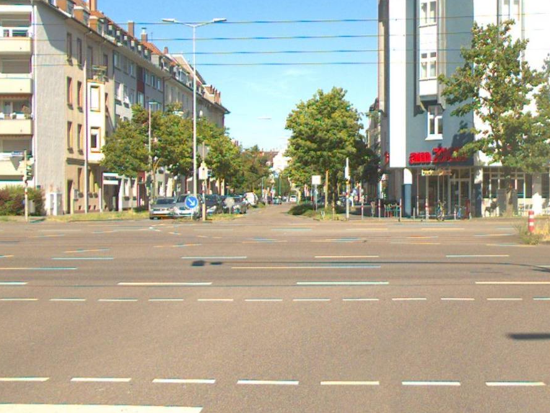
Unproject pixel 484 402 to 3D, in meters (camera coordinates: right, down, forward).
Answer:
(1.62, 1.45, 7.65)

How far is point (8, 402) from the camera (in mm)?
7827

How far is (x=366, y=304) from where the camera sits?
45.6 feet

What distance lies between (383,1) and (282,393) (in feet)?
192

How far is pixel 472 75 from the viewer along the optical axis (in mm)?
58597

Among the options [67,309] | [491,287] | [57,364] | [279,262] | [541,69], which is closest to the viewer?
[57,364]

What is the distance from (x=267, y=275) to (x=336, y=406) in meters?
11.0

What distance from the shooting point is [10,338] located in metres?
11.1

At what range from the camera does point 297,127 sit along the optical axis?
77790mm

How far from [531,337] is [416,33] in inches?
2074

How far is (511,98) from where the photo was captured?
50924 mm

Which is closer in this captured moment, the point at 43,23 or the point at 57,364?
the point at 57,364

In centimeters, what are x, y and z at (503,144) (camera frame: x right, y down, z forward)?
(1182, -308, 5085)

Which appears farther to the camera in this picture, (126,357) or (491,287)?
(491,287)

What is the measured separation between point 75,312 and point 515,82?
4971 centimetres

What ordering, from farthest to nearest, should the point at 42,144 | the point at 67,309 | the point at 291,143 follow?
the point at 291,143 > the point at 42,144 > the point at 67,309

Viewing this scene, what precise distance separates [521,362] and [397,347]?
4.62 ft

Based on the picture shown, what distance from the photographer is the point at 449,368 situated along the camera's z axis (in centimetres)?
915

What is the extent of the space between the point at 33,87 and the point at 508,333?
62.7 metres

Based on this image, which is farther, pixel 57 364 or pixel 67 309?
pixel 67 309

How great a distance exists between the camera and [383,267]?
19650mm

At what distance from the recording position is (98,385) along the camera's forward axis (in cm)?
844

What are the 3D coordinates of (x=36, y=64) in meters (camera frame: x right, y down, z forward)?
(-16.06, -9.15, 70.44)
